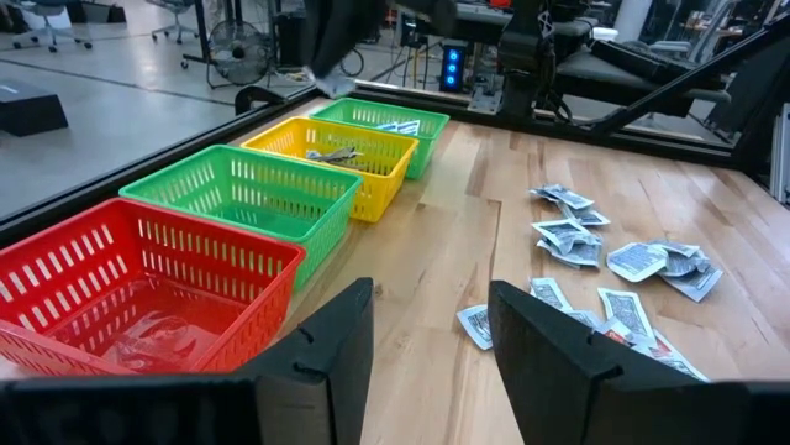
1. Must the jaws be moved left so they line up with the red basket at (146, 289)? (yes/no)
Yes
2. Must the jaws be moved left so they line up with the yellow basket at (300, 135)? (yes/no)
Yes
3. Tell me the along-axis distance from the gripper's tips to the red basket at (146, 289).
0.157 metres
